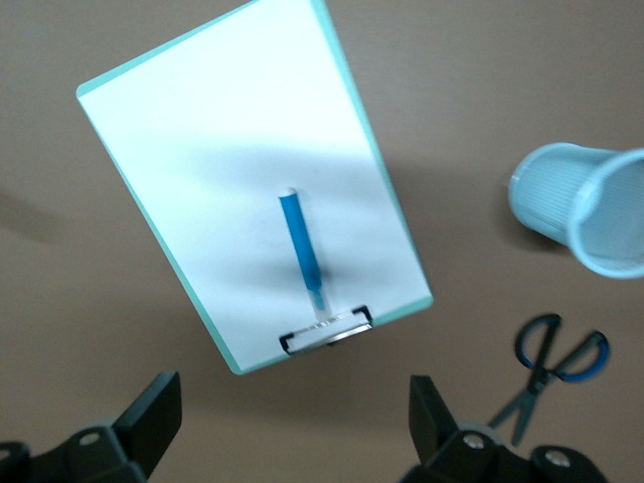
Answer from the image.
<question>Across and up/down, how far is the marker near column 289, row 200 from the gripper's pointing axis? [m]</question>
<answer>0.019 metres left and 0.076 metres up.</answer>
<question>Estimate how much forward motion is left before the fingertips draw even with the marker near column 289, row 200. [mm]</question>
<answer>Approx. 192 millimetres.</answer>
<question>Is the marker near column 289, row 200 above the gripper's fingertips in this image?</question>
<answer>Yes.</answer>
